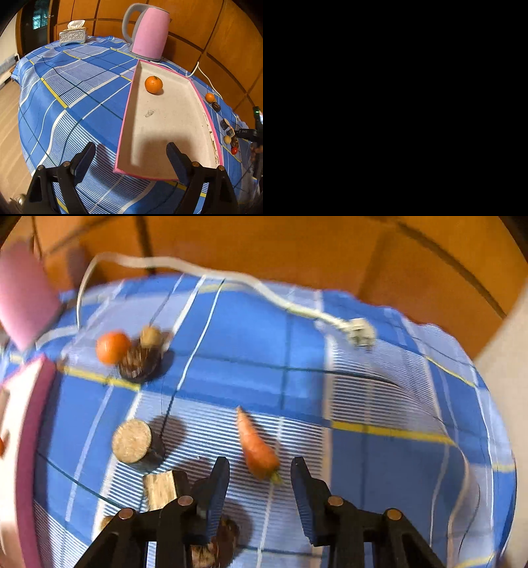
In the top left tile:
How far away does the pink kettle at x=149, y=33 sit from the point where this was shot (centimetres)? ~27.9 centimetres
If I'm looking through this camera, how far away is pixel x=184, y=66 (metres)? ~0.453 metres
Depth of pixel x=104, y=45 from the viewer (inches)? ~16.2 inches
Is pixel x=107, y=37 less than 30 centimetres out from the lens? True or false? false
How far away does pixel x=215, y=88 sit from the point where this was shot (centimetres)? ~41.3 centimetres
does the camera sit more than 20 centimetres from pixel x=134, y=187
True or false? false
